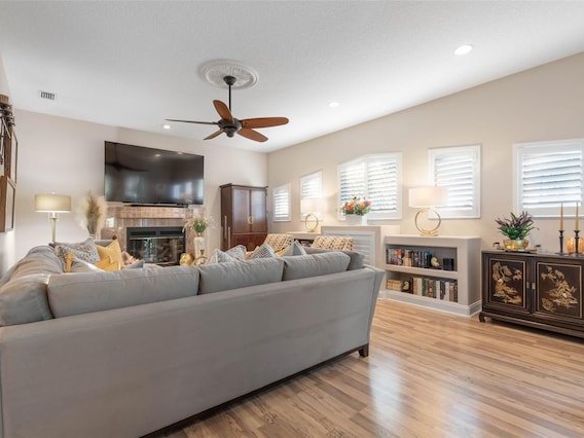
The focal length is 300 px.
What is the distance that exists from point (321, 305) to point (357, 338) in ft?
1.87

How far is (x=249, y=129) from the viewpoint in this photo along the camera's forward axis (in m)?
3.48

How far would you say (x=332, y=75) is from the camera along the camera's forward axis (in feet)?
11.6

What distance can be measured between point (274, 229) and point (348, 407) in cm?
556

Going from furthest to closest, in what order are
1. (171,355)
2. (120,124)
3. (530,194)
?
(120,124)
(530,194)
(171,355)

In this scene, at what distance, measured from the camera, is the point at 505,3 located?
2.45m

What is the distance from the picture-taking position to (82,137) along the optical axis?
4.95 m

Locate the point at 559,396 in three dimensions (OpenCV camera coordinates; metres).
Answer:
(1.76, 1.17, 2.02)

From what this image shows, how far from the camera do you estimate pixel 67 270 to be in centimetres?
226

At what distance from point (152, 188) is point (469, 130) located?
5230 millimetres

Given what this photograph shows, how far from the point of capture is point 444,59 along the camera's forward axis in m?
3.23

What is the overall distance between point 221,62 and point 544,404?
387cm

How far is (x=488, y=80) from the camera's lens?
151 inches

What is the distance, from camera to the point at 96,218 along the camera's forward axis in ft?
16.3

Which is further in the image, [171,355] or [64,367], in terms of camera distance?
[171,355]

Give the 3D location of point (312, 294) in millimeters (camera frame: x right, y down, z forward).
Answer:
(140, 539, 2135)

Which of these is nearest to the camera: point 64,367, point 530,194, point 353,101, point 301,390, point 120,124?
point 64,367

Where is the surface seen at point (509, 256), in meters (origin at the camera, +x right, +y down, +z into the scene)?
(2.37, 0.41, 3.33)

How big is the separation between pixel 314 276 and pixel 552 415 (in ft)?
5.36

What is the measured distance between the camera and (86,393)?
51.8 inches

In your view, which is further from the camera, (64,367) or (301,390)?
(301,390)

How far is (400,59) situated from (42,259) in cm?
366

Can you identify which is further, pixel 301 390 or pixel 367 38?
pixel 367 38
